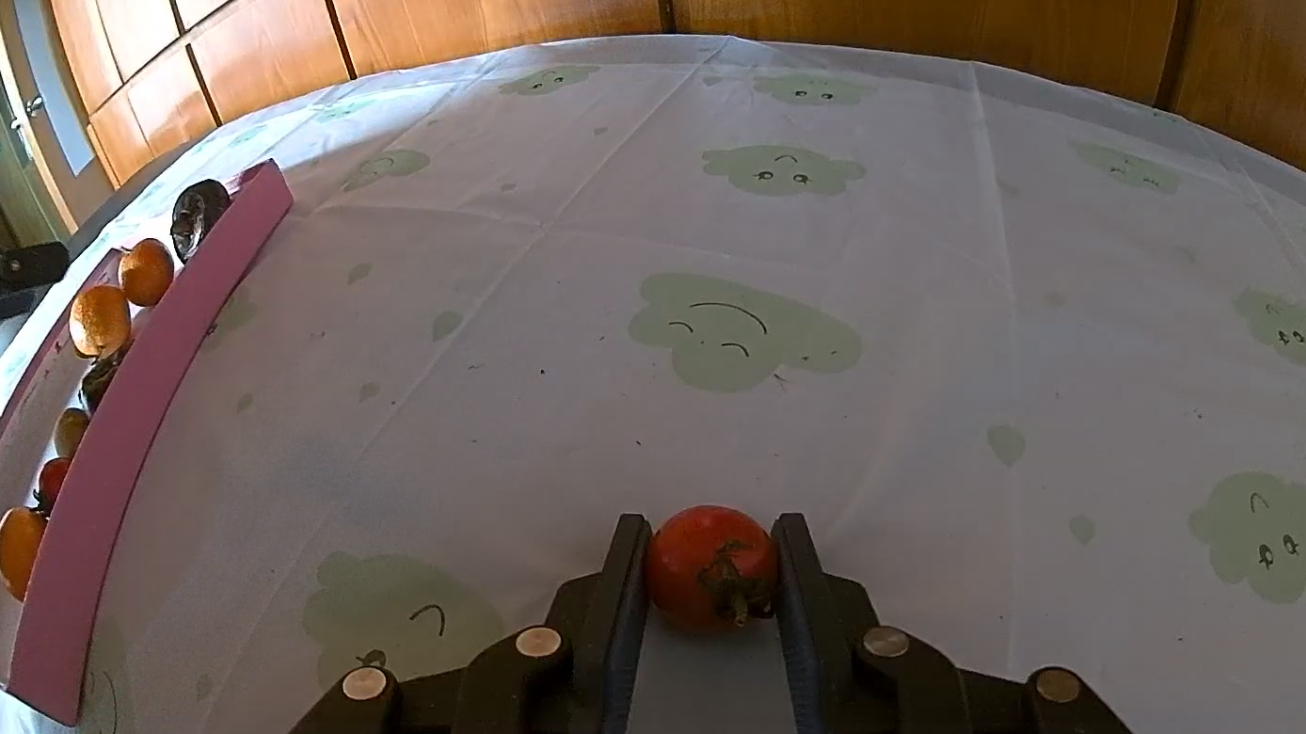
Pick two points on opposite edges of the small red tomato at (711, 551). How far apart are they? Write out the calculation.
Physical span ≈ 2.5 cm
Edge pixels: (711, 505), (711, 630)
Apparent span = 630 - 505 = 125 px
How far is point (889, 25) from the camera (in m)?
0.338
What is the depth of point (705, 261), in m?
0.190
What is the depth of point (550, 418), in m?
0.149
